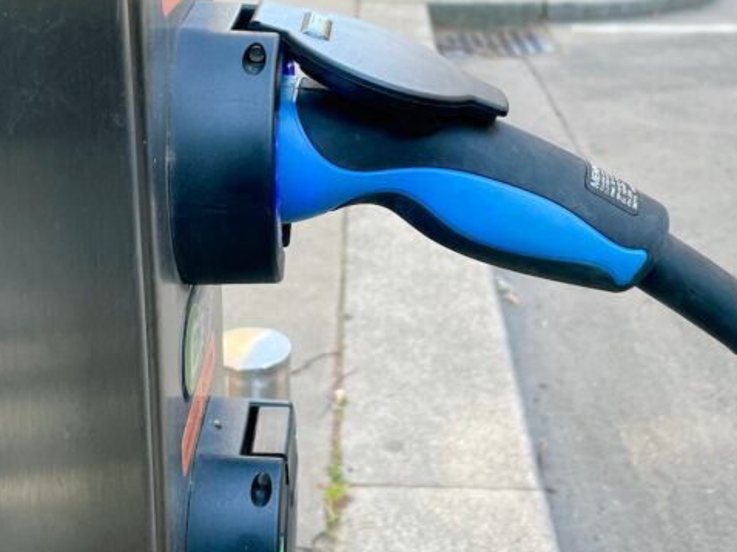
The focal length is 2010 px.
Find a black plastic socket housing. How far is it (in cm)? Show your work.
Pixel: (225, 150)
Opposite edges: (222, 3), (228, 282)
Span in pixels = sqrt((228 - 222)**2 + (282 - 3)**2) = 279 px
Physical span ~ 9.2 cm
Depth = focal length * physical span / span in pixels = 2010 * 9.2 / 279 = 66.3 cm
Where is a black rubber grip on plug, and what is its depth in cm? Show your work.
Pixel: (484, 161)
Opposite edges: (298, 107), (665, 236)
Span in pixels = sqrt((665 - 298)**2 + (236 - 107)**2) = 389 px
Physical span ~ 13.2 cm
Depth = focal length * physical span / span in pixels = 2010 * 13.2 / 389 = 68.2 cm
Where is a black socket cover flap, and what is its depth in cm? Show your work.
Pixel: (380, 65)
Opposite edges: (253, 16), (506, 113)
Span in pixels = sqrt((506 - 253)**2 + (113 - 16)**2) = 271 px
Physical span ~ 9.2 cm
Depth = focal length * physical span / span in pixels = 2010 * 9.2 / 271 = 68.2 cm
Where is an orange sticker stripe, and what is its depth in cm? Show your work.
Pixel: (199, 403)
Opposite edges: (185, 471), (215, 335)
Span in pixels = sqrt((215 - 185)**2 + (471 - 335)**2) = 139 px
Physical span ~ 5.2 cm
Depth = focal length * physical span / span in pixels = 2010 * 5.2 / 139 = 75.2 cm
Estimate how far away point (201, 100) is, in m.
0.665
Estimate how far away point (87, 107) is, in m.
0.625
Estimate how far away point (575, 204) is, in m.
0.683
